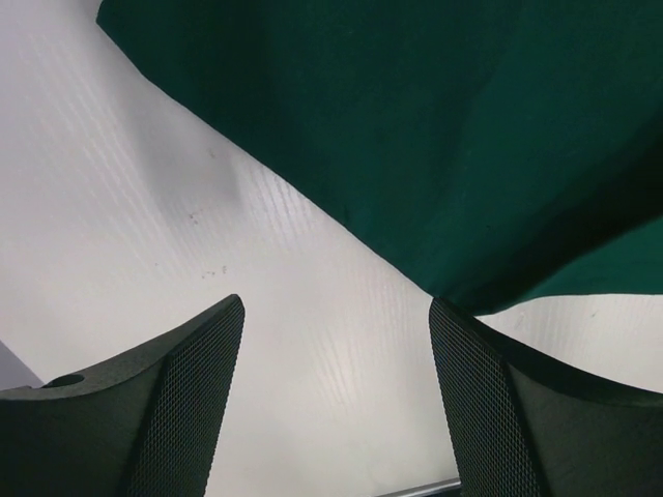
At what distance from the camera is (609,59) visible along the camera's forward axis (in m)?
0.159

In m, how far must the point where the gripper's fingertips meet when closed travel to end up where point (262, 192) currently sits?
0.062

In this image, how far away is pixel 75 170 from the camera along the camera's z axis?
0.158 m

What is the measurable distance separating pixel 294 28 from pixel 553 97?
10.8 cm

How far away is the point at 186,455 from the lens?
96mm

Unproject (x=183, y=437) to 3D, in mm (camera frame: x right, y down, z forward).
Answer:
(-36, 44, 94)

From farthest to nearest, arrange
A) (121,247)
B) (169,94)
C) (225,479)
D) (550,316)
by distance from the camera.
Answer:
(225,479) > (550,316) > (121,247) > (169,94)

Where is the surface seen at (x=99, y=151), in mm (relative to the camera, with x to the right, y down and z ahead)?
(-92, -39, 155)

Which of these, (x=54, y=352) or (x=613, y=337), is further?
(x=613, y=337)

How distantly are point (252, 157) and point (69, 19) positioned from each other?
0.073 metres

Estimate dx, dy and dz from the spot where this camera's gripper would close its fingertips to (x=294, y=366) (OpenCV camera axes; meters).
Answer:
(-0.026, 0.050, 0.098)

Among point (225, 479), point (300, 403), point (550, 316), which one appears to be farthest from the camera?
point (225, 479)

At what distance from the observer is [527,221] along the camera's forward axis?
20.1 cm

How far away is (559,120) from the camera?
0.172 m

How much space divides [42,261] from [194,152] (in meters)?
0.090

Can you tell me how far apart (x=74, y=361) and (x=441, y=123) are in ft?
0.743

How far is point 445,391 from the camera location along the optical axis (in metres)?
0.128

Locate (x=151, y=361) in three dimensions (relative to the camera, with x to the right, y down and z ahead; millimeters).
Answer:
(-39, 23, 85)

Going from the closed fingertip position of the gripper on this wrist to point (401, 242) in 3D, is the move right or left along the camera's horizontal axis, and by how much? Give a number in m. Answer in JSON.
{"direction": "right", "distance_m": 0.032}

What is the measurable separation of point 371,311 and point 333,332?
26 millimetres

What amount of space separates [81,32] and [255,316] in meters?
0.143

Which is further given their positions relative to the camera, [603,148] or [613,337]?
[613,337]

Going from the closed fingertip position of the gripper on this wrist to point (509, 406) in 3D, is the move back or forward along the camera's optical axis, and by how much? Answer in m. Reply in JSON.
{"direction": "back", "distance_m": 0.067}

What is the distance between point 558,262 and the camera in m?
0.219

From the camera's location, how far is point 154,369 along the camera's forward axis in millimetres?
81

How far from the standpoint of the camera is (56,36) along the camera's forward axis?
13.1 cm
